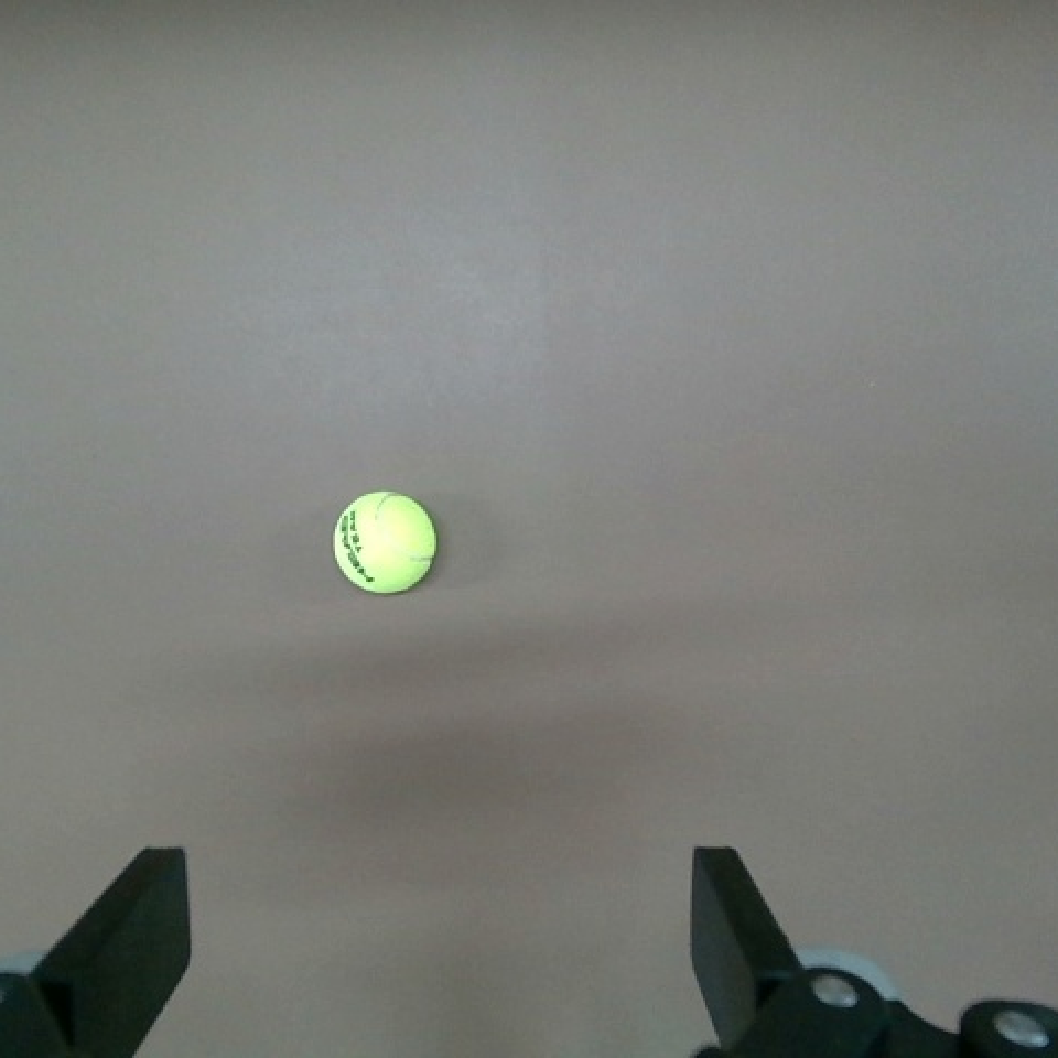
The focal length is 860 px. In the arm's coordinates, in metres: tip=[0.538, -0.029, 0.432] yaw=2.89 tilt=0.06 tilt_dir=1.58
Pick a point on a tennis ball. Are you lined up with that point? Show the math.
Tennis ball: pixel (384, 538)
Spot straight below the gripper: (472, 538)
Offset right in the image ≈ -0.055 m
Offset up in the image ≈ 0.009 m
Image right, in the arm's axes = (cos(yaw), sin(yaw)) = (cos(2.89), sin(2.89)) = (-0.969, 0.249)
Image up, in the arm's axes = (-sin(yaw), cos(yaw)) = (-0.249, -0.969)
Move = offset right · image right + offset up · image up = -0.055 · (-0.969, 0.249) + 0.009 · (-0.249, -0.969) = (0.051, -0.022) m
Target = tip + move = (0.538, -0.029) + (0.051, -0.022) = (0.589, -0.051) m
Length of the move = √(0.051² + (-0.022)²) = 0.056 m
Lined up (within 0.02 m)? 0.056 ≥ 0.02, so no
